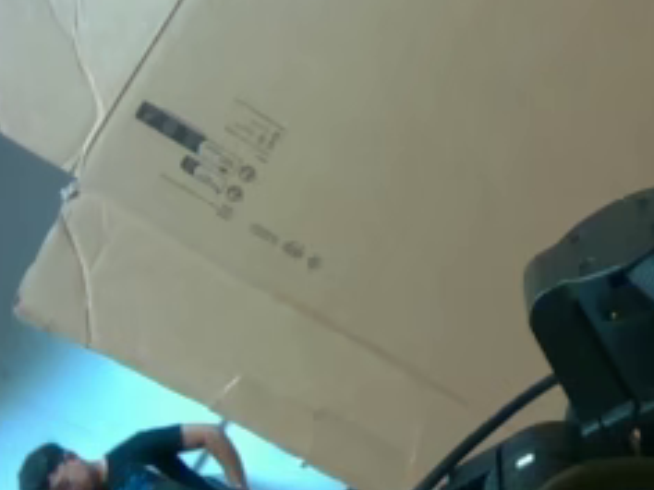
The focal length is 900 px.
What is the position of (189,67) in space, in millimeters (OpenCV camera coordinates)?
(-125, -170, 912)

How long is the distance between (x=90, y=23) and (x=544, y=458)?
71.1cm

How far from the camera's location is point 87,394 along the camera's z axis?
3.94m

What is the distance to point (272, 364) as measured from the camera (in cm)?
97.7

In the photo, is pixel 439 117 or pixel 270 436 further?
pixel 270 436

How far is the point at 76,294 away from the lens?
97.2cm

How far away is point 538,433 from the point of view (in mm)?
351

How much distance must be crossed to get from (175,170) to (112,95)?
0.09 metres

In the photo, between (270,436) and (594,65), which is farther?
(270,436)

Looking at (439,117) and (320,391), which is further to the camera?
(320,391)

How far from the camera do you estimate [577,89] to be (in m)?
0.88

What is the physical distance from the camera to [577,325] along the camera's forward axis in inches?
11.21

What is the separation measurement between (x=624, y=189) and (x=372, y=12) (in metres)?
0.31

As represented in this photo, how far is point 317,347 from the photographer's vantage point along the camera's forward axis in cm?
96.8

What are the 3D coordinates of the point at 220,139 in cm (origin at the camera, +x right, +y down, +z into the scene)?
(-9.8, -10.3, 92.4)

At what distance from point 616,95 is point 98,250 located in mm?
540

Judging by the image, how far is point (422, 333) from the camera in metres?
0.95

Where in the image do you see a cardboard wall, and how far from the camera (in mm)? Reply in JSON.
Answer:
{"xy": [480, 34], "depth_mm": 877}
